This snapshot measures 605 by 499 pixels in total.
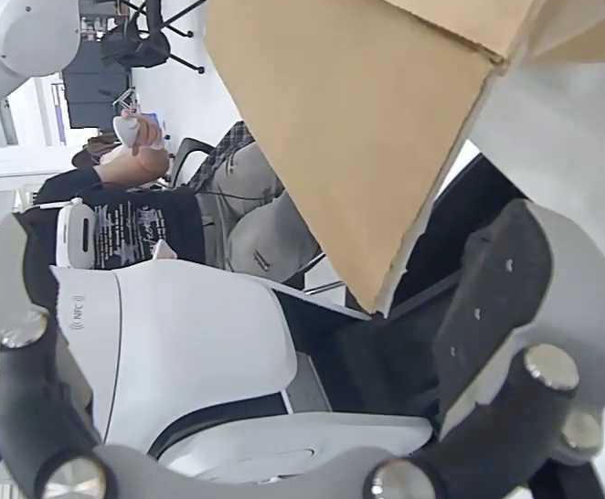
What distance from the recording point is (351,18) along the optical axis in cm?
17.1

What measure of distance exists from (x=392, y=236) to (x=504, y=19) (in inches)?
3.37

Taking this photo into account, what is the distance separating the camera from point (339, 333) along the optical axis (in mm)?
639

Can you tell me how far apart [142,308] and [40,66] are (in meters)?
0.290

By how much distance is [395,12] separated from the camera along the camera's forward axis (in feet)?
0.487

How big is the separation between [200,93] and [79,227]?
8.368 feet

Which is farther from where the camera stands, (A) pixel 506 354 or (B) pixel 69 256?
(B) pixel 69 256

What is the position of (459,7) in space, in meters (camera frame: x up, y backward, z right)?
(0.069, -0.121, 0.045)

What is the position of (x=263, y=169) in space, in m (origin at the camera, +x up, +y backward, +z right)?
(0.179, -0.991, -0.098)

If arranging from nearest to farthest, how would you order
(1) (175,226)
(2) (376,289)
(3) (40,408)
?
(3) (40,408) → (2) (376,289) → (1) (175,226)

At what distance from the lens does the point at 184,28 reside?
3204 mm

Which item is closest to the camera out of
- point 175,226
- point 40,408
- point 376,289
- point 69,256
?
point 40,408

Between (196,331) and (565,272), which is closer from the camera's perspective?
(565,272)

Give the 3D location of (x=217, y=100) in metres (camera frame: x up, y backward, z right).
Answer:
(0.986, -2.823, -0.597)

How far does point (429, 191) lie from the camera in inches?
5.95

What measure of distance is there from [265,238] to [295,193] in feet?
2.321

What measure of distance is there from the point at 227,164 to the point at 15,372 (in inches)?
39.62

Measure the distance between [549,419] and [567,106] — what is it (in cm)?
25.7

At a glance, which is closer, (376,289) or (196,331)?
(376,289)

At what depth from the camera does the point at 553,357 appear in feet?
0.239

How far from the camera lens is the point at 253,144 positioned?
1033mm

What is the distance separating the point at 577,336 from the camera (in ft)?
0.248

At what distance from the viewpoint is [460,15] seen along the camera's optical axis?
12.1 centimetres
